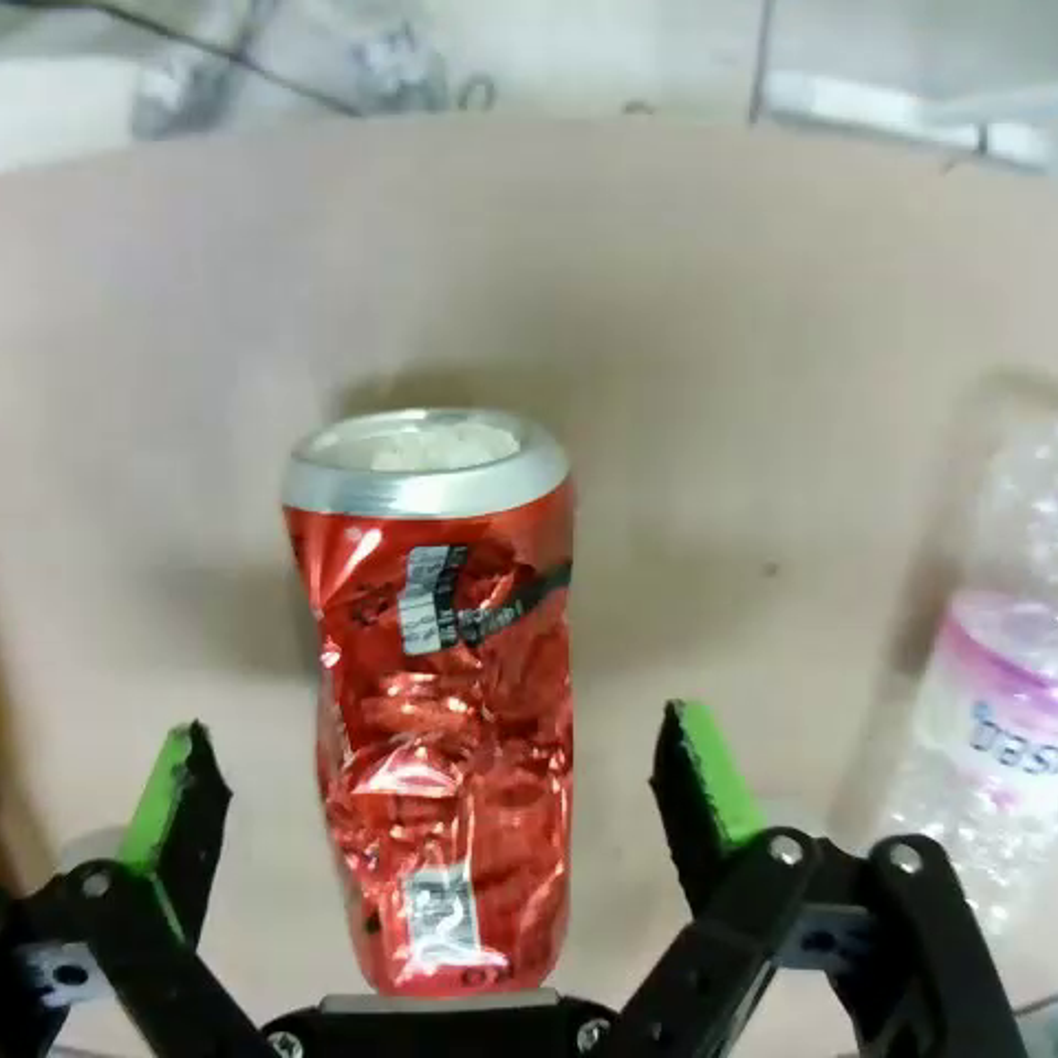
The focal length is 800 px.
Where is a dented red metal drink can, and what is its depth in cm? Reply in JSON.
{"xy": [430, 686], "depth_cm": 13.0}
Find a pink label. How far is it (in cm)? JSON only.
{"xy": [997, 686], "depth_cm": 13.6}
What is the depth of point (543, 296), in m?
0.149
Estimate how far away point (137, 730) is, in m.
0.191
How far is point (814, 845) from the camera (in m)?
0.097
